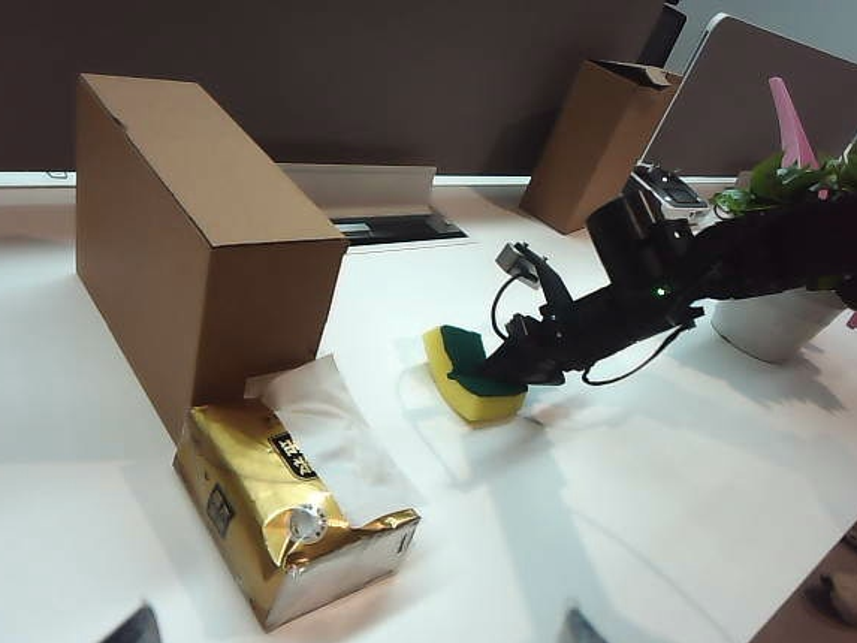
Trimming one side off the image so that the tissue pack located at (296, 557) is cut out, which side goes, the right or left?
left

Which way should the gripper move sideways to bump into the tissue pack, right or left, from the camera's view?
left

